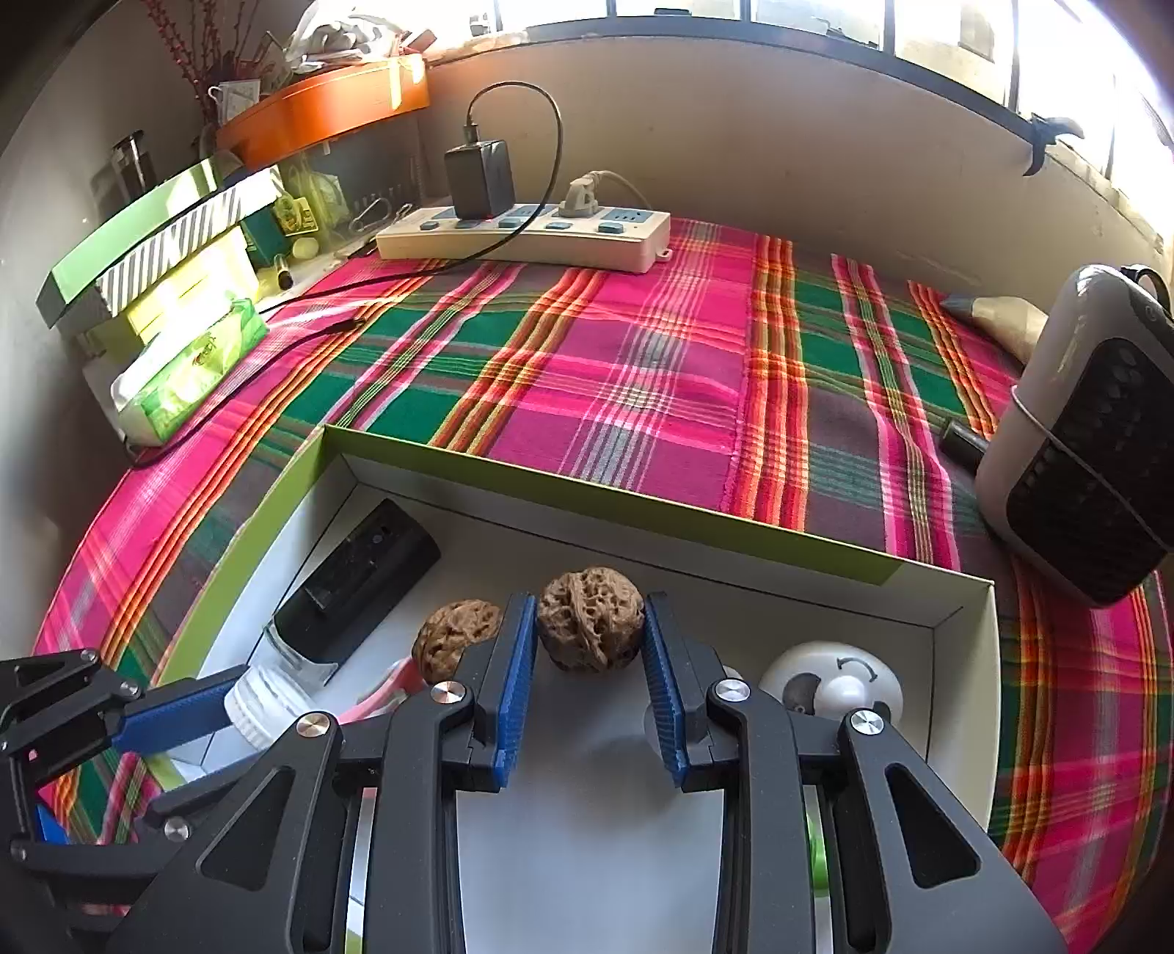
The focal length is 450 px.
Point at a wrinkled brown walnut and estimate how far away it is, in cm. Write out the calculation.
Pixel: (588, 610)
Opposite edges: (538, 619), (643, 619)
Size in pixels = 643 - 538 = 105 px
True size ≈ 2.6 cm
Depth = focal length · true size / size in pixels = 450 · 2.6 / 105 = 11.1 cm
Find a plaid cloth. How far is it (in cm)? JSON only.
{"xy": [756, 379], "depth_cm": 20.6}
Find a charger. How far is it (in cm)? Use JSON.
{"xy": [478, 173], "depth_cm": 27.9}
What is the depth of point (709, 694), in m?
0.077
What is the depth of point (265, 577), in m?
0.134
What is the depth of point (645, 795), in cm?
10.3
